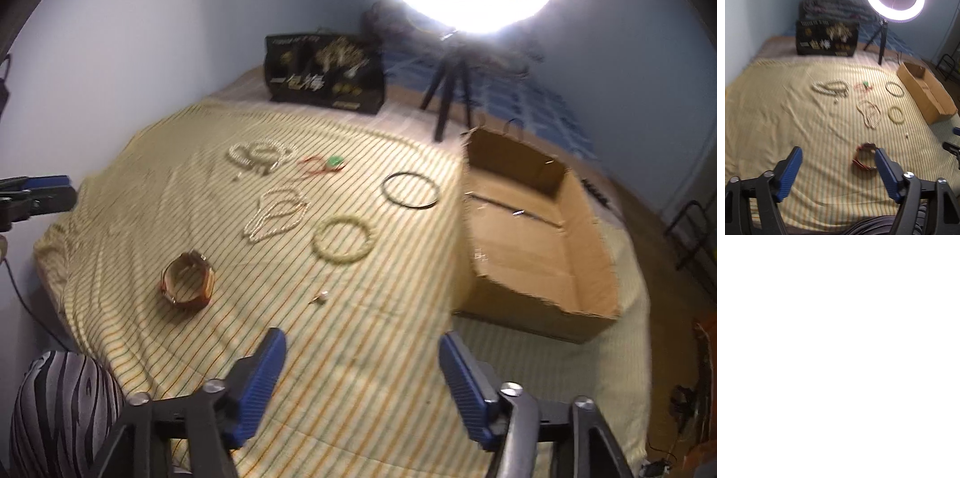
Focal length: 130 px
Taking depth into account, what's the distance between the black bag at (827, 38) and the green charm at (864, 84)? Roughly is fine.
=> ~23 cm
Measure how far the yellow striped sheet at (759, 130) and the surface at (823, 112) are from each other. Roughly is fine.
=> ~16 cm
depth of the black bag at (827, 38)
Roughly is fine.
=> ~40 cm
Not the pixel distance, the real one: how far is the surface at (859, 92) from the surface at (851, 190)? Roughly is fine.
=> ~26 cm
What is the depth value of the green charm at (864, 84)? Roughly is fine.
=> ~38 cm
